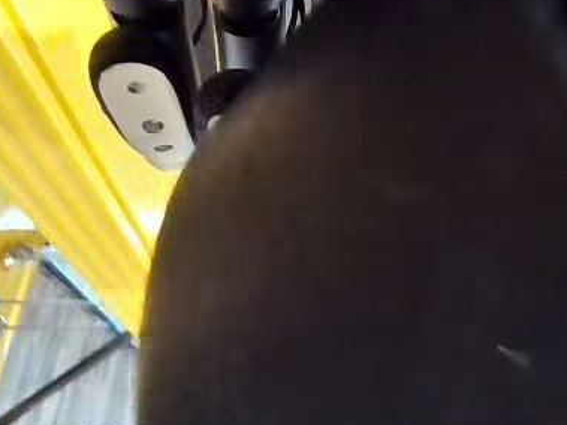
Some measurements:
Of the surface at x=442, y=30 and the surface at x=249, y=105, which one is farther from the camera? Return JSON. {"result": "surface at x=249, y=105"}
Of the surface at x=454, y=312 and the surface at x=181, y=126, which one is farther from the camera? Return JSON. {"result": "surface at x=181, y=126"}
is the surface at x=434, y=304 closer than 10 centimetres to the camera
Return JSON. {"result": true}
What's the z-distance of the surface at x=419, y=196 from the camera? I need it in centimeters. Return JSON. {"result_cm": 6.1}
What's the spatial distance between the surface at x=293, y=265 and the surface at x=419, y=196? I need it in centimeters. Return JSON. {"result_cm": 2.4}
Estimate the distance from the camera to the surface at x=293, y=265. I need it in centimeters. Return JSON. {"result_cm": 7.3}
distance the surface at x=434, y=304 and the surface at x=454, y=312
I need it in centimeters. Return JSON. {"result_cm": 0.3}
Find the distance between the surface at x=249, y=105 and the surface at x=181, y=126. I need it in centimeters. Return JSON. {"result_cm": 3.0}
